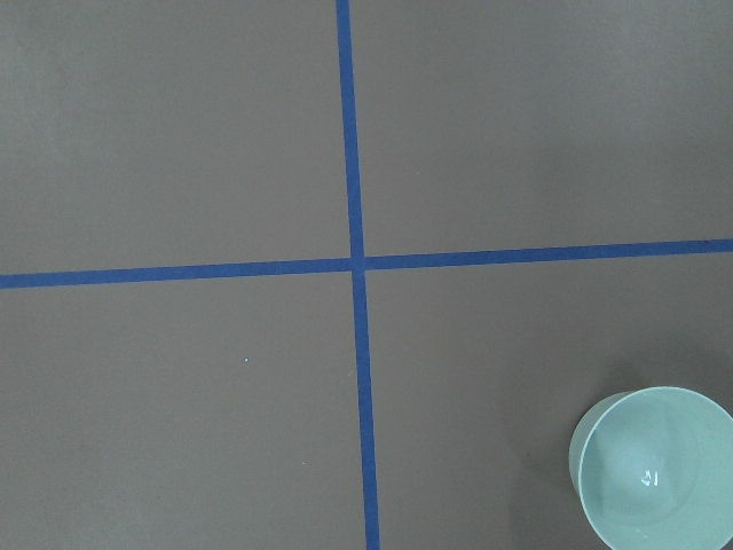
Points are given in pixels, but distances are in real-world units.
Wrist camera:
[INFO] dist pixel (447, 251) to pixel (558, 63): 17.2 cm.
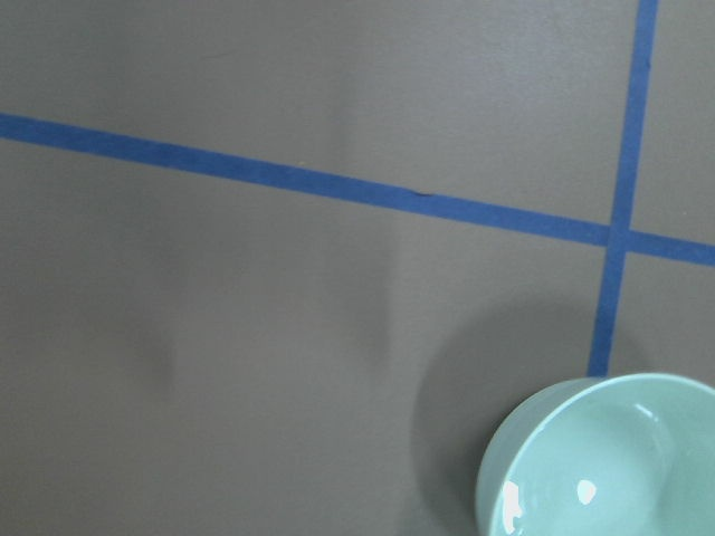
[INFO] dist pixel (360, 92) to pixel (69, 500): 20.6 cm.
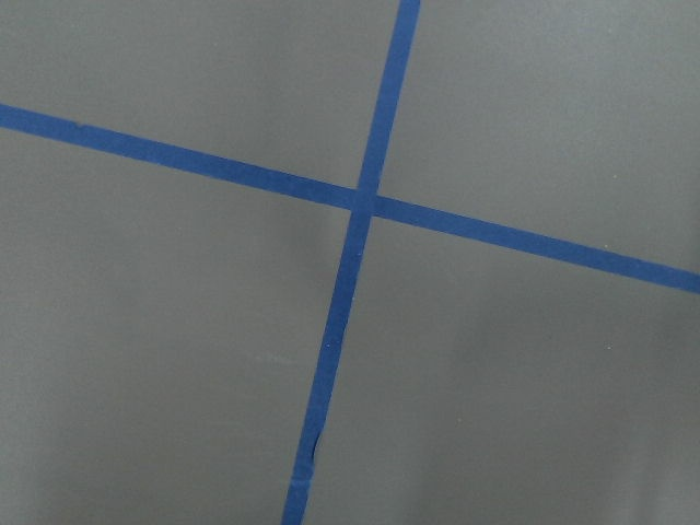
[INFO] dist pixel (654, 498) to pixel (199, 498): 23.0 cm.
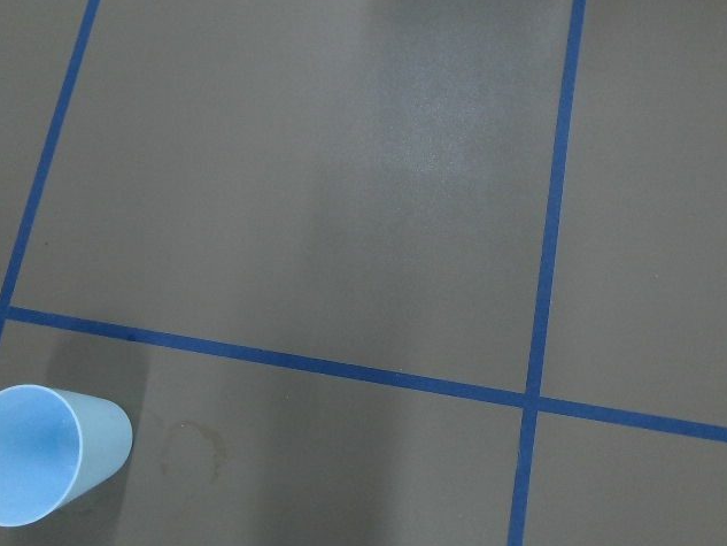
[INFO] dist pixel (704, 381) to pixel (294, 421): 28.9 cm.
